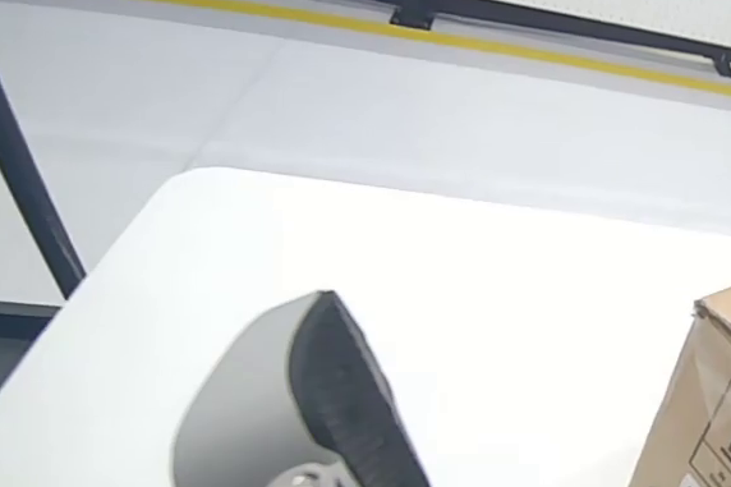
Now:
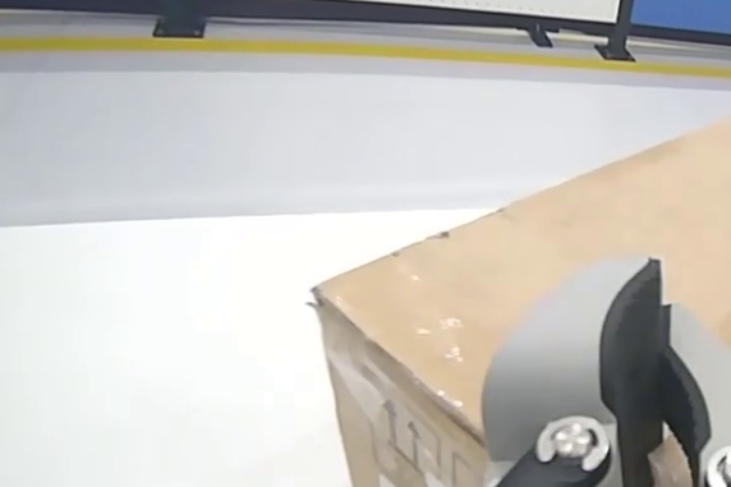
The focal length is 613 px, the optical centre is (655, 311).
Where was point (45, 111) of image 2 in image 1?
[295, 78]
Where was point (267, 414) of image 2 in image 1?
[528, 385]
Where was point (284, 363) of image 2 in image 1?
[542, 342]
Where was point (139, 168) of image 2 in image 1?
[363, 138]
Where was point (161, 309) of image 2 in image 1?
[446, 275]
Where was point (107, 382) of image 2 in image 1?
[404, 330]
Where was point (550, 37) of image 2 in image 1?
out of view
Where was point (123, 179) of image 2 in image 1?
[349, 146]
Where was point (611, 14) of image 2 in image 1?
out of view
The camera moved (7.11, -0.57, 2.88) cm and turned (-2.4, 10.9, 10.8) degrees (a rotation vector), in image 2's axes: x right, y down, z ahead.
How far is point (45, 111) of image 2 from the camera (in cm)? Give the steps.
Match in image 1: (295, 78)
Lens distortion: too large to triangulate
Depth ~ 145.6 cm
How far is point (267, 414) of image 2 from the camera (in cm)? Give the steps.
Match in image 1: (528, 385)
Lens distortion: too large to triangulate
Depth ~ 31.5 cm
